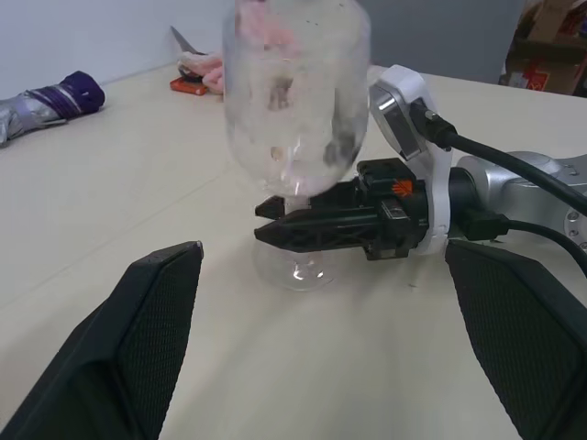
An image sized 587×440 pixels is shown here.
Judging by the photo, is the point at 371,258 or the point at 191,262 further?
the point at 371,258

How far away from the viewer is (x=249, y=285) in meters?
0.27

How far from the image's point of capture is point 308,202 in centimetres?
21.9

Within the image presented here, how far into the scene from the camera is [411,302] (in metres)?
0.25

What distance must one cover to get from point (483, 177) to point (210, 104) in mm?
453

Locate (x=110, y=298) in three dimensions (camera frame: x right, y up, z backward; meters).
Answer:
(-0.035, -0.014, -0.068)

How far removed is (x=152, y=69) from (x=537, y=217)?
2.402ft

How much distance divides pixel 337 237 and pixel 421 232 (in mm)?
48

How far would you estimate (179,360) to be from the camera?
0.08m

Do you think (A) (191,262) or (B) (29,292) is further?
(B) (29,292)

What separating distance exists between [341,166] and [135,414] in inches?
5.16

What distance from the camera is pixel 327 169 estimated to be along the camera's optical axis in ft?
0.55

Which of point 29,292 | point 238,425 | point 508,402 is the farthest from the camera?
point 29,292

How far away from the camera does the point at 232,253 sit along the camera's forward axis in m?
0.29

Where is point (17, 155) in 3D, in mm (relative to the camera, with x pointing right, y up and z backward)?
(-333, 80, -430)

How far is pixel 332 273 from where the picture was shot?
0.27m

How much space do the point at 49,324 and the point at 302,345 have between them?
0.17 m

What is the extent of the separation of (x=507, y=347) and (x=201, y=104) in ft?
1.86

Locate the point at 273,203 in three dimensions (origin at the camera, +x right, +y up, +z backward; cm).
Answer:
(-1.6, 1.3, -25.8)

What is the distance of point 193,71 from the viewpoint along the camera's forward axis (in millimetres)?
594

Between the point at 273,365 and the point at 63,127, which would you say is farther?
the point at 63,127

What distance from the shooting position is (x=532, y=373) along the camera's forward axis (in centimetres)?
6.9

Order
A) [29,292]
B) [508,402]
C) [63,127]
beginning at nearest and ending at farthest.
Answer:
[508,402], [29,292], [63,127]
